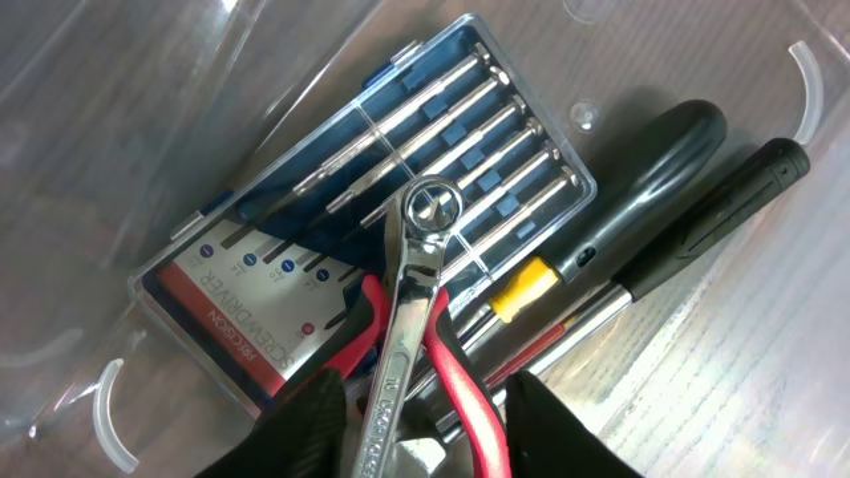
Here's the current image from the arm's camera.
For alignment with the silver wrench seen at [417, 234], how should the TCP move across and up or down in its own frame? Left: 0.002 m; up: 0.025 m.
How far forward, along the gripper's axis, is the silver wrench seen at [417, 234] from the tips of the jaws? About 0.029 m.
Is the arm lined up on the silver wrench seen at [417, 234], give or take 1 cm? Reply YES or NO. NO.
